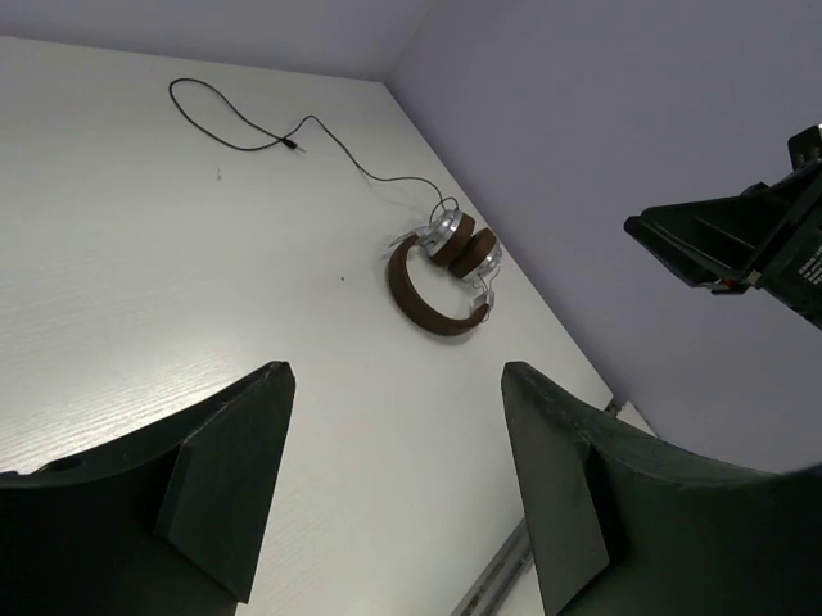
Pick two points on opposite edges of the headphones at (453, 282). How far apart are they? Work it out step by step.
Physical size ≈ 15.0 cm
Edges: (421, 227), (478, 324)
Size in the image = √((478 − 421)² + (324 − 227)²) = 113 px
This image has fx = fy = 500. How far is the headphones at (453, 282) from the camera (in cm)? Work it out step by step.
Distance = focal length × physical size / size in the image = 500 × 15.0 / 113 = 66.4 cm
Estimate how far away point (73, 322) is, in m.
0.386
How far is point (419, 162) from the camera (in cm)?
85.3
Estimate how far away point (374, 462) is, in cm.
48.3
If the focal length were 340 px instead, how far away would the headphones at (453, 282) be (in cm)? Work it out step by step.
Distance = focal length × physical size / size in the image = 340 × 15.0 / 113 = 45.1 cm
